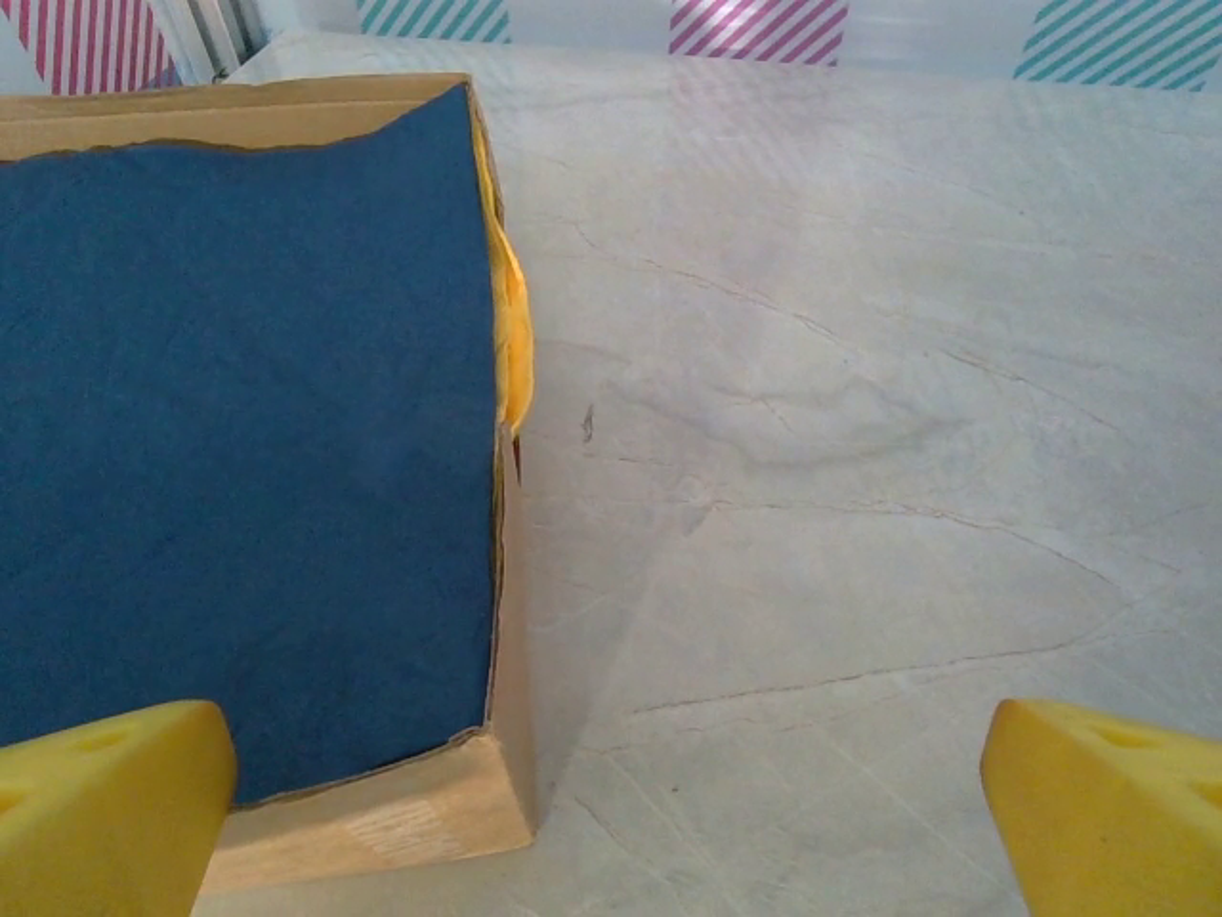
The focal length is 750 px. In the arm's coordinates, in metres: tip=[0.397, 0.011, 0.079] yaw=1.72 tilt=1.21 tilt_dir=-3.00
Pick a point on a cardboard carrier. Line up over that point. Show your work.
Cardboard carrier: at (461, 801)
Spot straight below the gripper: (601, 878)
Error right in the picture ~ -0.023 m
Error up in the picture ~ 0.003 m
Picture right, in the arm's axes = (cos(yaw), sin(yaw)) = (cos(1.72), sin(1.72)) = (-0.149, 0.989)
Picture up, in the arm's axes = (-sin(yaw), cos(yaw)) = (-0.989, -0.149)
Move = error right * picture right + error up * picture up = -0.023 * (-0.149, 0.989) + 0.003 * (-0.989, -0.149) = (0.000, -0.023) m
New position = tip + move = (0.397, 0.011) + (0.000, -0.023) = (0.397, -0.012) m
Distance to move = sqrt(0.000**2 + (-0.023)**2) = 0.023 m
Lined up before moving (within 0.02 m)? 0.023 >= 0.02, so no
